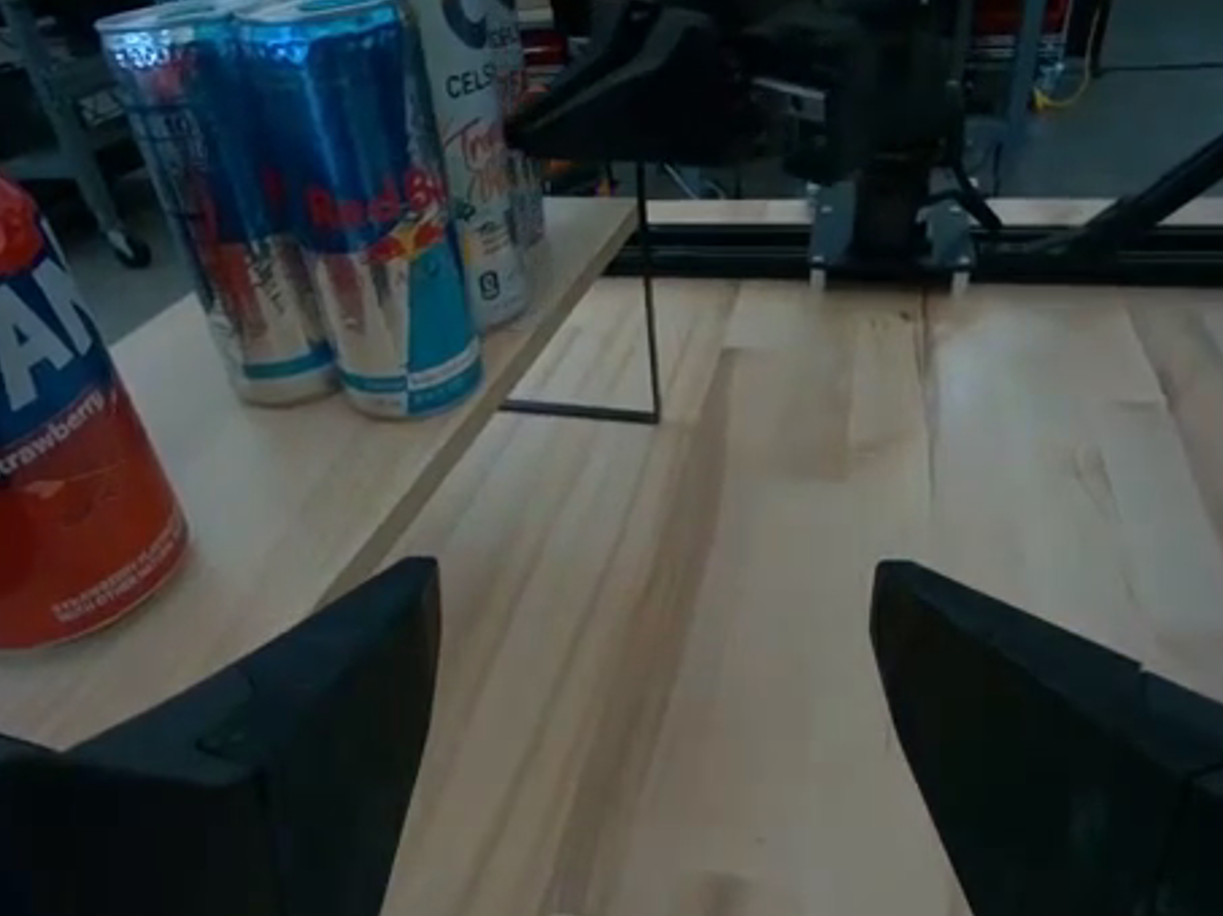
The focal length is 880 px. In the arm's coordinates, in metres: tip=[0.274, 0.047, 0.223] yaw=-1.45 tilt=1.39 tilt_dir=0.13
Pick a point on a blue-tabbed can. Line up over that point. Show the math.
Blue-tabbed can: at (171, 44)
Spot straight below the gripper: below the picture
Offset right in the picture: about -0.134 m
Offset up in the picture: about 0.203 m
Picture right, in the arm's axes = (cos(yaw), sin(yaw)) = (cos(-1.45), sin(-1.45)) = (0.121, -0.993)
Picture up, in the arm's axes = (-sin(yaw), cos(yaw)) = (0.993, 0.121)
Move = offset right * picture right + offset up * picture up = -0.134 * (0.121, -0.993) + 0.203 * (0.993, 0.121) = (0.185, 0.158) m
New position = tip + move = (0.274, 0.047) + (0.185, 0.158) = (0.459, 0.205) m
Distance to move = sqrt(0.185^2 + 0.158^2) = 0.243 m
Lined up to begin with (within 0.02 m)? 0.243 >= 0.02, so no
